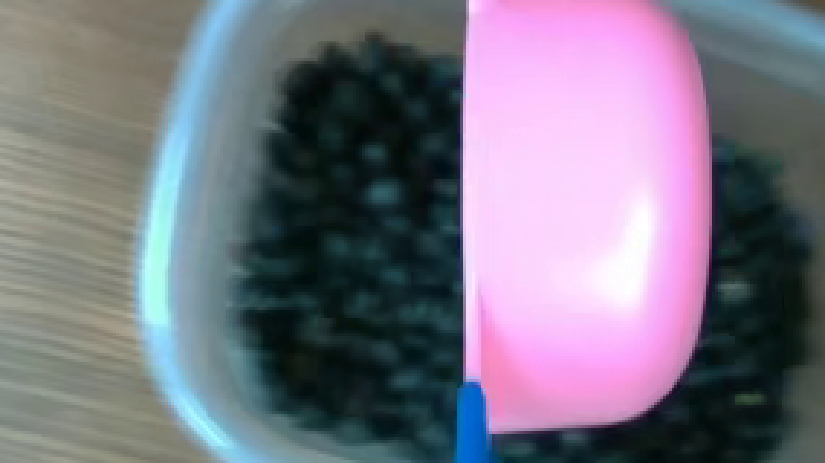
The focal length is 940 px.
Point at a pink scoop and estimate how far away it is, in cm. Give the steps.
Pixel: (583, 82)
Opposite edges: (464, 204), (707, 204)
Size in the image = 707 - 464 = 243 px
Real size ~ 3.5 cm
Depth = focal length * real size / size in the image = 940 * 3.5 / 243 = 13.5 cm
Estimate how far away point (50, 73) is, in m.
0.235
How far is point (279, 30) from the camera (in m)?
0.182
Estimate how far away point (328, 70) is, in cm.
20.3
